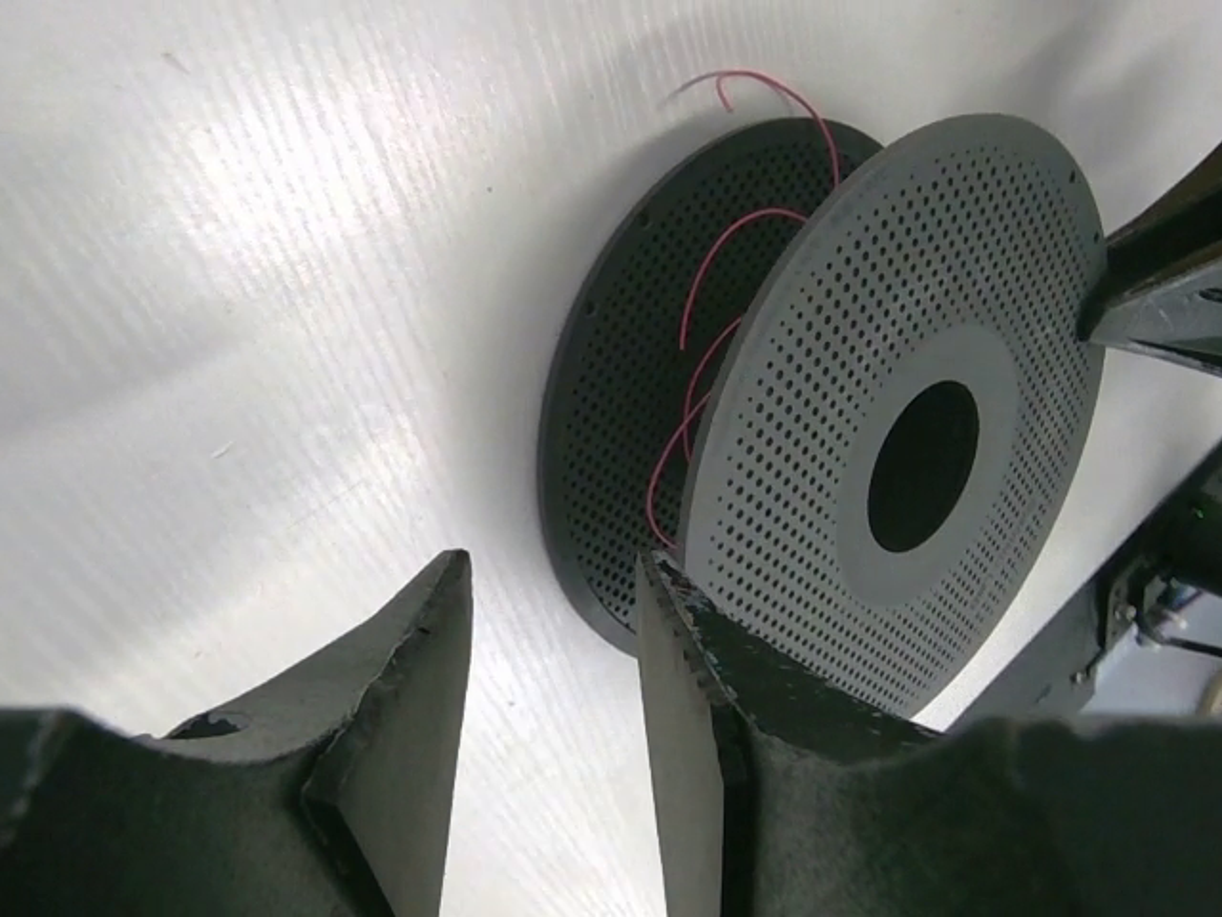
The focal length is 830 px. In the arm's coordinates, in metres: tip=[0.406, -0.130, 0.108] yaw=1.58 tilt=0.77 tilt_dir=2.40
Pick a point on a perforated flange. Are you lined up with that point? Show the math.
Perforated flange: pixel (621, 371)
Going straight down, the gripper lands at: (385, 446)
Error right in the picture ≈ 0.072 m
Error up in the picture ≈ 0.011 m
Picture right, in the arm's axes = (cos(yaw), sin(yaw)) = (cos(1.58), sin(1.58)) = (-0.009, 1.000)
Picture up, in the arm's axes = (-sin(yaw), cos(yaw)) = (-1.000, -0.009)
Move = error right * picture right + error up * picture up = 0.072 * (-0.009, 1.000) + 0.011 * (-1.000, -0.009) = (-0.012, 0.072) m
New position = tip + move = (0.406, -0.130) + (-0.012, 0.072) = (0.394, -0.058) m
Distance to move = sqrt((-0.012)^2 + 0.072^2) = 0.073 m
Lined up (within 0.02 m)? 0.073 >= 0.02, so no
